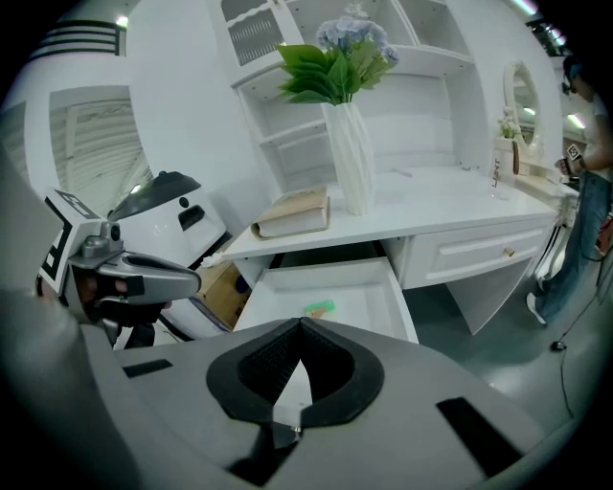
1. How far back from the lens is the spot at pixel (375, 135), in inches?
22.1 in
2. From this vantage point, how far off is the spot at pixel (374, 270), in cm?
34.3 cm
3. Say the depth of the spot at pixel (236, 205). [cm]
90.4 cm
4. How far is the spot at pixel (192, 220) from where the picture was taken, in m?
0.580 m
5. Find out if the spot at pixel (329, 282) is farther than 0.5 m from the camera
no
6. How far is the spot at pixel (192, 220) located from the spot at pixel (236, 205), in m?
0.365 m
